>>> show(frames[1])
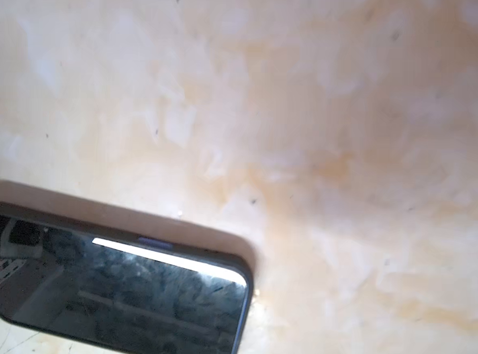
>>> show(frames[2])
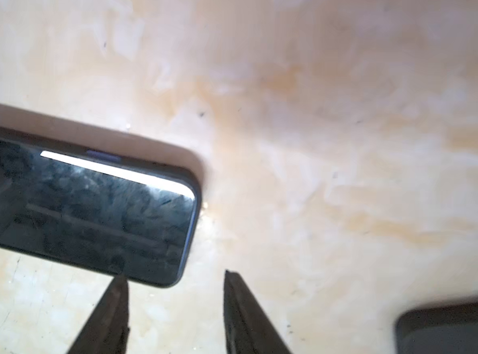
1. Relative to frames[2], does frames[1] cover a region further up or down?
up
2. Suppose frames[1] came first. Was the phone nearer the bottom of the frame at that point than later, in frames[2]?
yes
